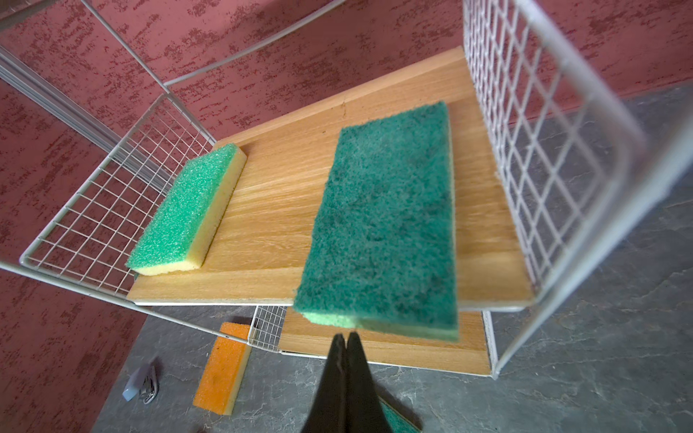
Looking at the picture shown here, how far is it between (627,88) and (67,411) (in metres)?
1.150

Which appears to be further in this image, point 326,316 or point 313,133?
point 313,133

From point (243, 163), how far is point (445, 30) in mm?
339

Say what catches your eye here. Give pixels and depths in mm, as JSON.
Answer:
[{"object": "dark green sponge", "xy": [383, 217], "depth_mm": 114}]

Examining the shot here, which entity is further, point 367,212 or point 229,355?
point 229,355

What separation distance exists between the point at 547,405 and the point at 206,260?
353 mm

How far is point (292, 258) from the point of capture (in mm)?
154

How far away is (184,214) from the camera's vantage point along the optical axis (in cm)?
20.3

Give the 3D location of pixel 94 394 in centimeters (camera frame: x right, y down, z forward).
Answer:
(-52.9, 36.9, 52.0)

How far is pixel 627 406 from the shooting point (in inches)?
8.96

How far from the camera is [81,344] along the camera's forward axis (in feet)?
1.685

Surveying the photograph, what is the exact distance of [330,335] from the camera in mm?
357

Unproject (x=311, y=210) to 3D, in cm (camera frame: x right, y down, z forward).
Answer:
(-2.1, 0.0, 16.9)

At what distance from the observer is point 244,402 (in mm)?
373

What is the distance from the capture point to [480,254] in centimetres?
10.7

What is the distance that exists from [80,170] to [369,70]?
0.666 metres

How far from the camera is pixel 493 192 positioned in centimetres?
11.9

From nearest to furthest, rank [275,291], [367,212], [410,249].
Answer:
[410,249]
[367,212]
[275,291]
